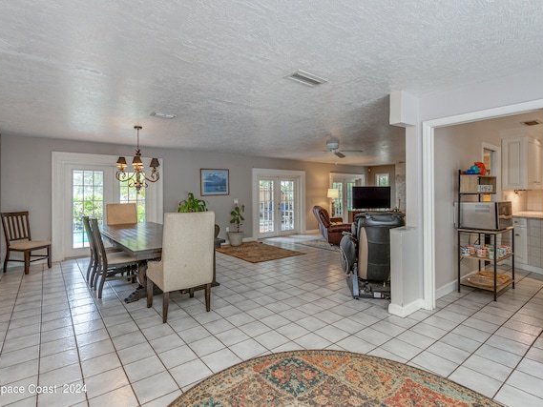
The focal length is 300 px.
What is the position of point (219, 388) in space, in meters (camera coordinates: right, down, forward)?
(-0.32, 1.15, 1.85)

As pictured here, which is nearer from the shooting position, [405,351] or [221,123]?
[405,351]

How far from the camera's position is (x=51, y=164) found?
5.15 meters

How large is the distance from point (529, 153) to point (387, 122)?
2.30m

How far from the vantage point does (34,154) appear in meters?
5.02

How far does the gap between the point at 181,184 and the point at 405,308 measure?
5145 mm

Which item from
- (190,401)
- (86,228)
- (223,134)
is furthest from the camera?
(223,134)

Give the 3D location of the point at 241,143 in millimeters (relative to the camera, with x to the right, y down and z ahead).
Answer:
(-596, -1193, 5912)

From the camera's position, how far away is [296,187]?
29.4 feet

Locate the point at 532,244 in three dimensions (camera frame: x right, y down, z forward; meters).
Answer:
(3.81, 0.60, 4.52)

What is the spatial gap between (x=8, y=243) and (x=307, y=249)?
534cm

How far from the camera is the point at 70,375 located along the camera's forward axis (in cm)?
197

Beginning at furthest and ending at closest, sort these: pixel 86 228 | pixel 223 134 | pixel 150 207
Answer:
pixel 150 207 → pixel 223 134 → pixel 86 228

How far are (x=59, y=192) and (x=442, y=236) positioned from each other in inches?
238

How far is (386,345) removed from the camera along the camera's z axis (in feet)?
7.89

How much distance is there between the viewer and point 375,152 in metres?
7.25

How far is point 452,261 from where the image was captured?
374 centimetres

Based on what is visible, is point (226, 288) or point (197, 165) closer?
point (226, 288)

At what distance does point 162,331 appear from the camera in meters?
2.63

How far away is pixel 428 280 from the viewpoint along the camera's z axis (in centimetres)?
319

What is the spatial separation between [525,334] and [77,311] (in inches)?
165

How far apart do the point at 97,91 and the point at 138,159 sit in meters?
1.35

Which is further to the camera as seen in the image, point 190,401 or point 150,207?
point 150,207
